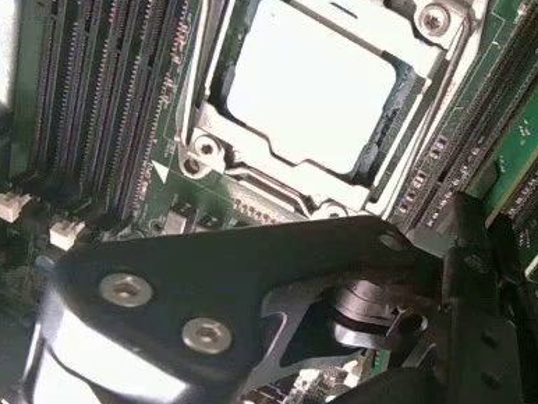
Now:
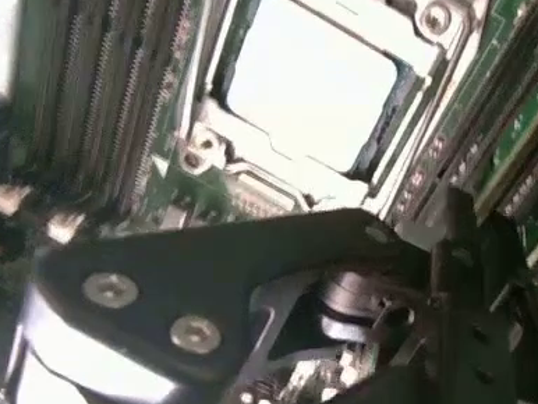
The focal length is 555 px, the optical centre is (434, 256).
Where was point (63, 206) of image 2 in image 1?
[64, 214]
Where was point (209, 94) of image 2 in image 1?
[208, 99]
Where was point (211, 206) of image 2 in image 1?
[211, 212]
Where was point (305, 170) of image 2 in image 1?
[306, 175]
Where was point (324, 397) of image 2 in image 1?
[327, 400]
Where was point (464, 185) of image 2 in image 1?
[467, 188]
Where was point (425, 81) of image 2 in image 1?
[425, 83]
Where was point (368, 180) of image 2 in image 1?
[369, 184]
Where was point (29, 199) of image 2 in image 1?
[30, 207]
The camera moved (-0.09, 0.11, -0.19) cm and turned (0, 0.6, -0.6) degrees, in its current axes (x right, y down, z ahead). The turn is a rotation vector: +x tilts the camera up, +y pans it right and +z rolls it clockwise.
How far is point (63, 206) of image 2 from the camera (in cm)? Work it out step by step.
In image 1: (64, 214)
Lens distortion: small
Without the rotation = (64, 214) rotated by (0, -0.6, 0.6) degrees = (56, 210)
Parallax in x = 56 - 63 = -7 px, too small to triangulate
Estimated depth ≈ 19.3 cm
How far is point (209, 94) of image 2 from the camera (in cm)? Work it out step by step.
In image 1: (208, 99)
Lens distortion: small
Without the rotation = (208, 99) rotated by (0, -0.6, 0.6) degrees = (203, 96)
Parallax in x = 203 - 209 = -6 px, too small to triangulate
Estimated depth ≈ 17.0 cm
